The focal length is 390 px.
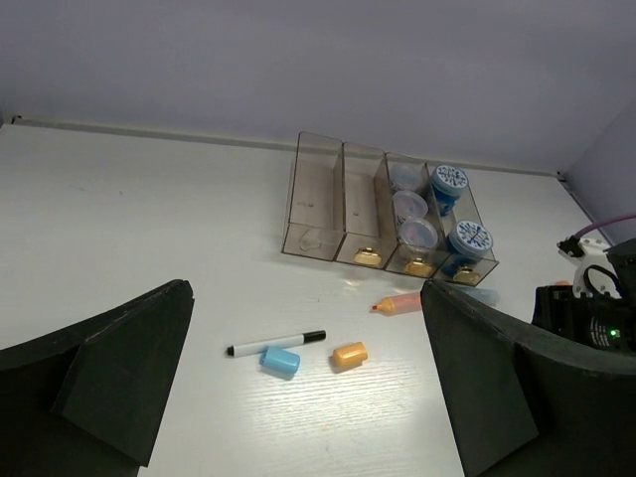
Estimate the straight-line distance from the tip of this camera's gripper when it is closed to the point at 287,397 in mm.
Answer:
325

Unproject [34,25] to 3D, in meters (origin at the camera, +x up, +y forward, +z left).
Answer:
(0.303, 0.534, 0.397)

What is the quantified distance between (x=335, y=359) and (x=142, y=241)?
0.296m

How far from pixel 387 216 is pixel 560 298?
275 mm

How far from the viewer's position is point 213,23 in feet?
1.863

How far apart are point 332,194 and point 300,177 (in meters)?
0.063

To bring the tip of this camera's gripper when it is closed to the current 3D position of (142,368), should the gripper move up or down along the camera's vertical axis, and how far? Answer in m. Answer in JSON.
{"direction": "down", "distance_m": 0.019}

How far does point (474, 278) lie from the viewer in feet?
1.954

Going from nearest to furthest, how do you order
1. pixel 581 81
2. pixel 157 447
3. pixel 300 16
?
pixel 157 447
pixel 300 16
pixel 581 81

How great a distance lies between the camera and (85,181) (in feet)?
1.822

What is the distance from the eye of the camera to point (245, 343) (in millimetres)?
460

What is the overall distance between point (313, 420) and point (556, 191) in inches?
30.25

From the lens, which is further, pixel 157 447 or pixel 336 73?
pixel 336 73

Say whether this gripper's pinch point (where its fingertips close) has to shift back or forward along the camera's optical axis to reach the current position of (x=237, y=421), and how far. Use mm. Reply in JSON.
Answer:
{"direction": "forward", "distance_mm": 255}

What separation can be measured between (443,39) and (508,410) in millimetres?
695

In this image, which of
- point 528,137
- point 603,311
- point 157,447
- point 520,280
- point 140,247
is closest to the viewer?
point 157,447

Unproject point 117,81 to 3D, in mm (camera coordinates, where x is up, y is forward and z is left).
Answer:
(257, 611, 322)

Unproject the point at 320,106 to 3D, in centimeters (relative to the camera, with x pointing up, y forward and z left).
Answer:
(25.0, 70.6, 0.1)

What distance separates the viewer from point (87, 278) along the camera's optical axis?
0.463 m

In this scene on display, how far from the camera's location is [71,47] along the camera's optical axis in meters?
0.561

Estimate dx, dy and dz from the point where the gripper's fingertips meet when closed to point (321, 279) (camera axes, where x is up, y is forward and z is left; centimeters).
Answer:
(-3.4, 40.1, -0.7)

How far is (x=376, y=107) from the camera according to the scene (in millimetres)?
725

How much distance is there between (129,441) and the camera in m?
0.104

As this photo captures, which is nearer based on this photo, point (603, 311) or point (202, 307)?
point (603, 311)

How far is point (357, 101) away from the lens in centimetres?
70.9

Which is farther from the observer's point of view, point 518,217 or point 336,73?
point 518,217

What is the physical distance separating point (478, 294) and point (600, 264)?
20.0cm
